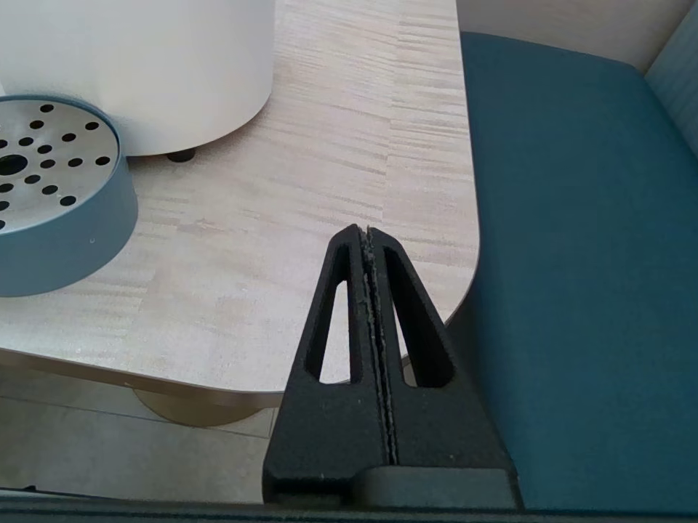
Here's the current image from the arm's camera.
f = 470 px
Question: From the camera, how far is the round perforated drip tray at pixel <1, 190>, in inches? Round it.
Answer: approx. 9 inches

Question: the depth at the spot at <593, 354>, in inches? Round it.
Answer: approx. 23 inches

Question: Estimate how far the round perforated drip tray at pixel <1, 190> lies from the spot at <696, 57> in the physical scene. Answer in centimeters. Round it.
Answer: approx. 119 centimeters

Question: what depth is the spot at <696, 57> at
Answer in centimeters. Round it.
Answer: approx. 97 centimeters

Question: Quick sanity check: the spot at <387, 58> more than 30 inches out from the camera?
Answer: no

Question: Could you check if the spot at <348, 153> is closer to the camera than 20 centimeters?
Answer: no

